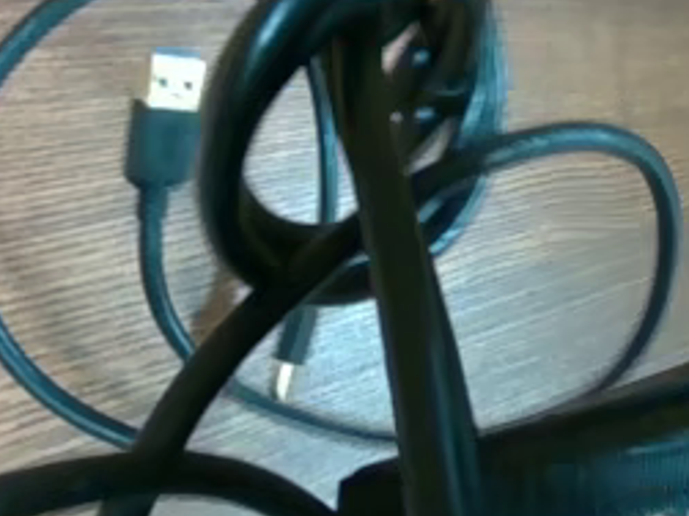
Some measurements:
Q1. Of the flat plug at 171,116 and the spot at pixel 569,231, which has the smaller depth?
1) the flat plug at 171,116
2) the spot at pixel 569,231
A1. 1

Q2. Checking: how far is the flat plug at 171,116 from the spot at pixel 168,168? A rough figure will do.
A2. 16 mm

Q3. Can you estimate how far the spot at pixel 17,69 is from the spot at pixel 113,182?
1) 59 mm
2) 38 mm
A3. 2

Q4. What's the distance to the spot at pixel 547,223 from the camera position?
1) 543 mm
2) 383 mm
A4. 2

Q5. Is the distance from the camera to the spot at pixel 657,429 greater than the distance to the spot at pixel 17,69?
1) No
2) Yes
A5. 1

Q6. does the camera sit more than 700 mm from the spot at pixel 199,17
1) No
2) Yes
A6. 1

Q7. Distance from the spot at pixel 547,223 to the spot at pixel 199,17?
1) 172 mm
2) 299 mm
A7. 1

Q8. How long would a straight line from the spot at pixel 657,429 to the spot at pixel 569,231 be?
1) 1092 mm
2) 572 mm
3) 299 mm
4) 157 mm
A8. 3

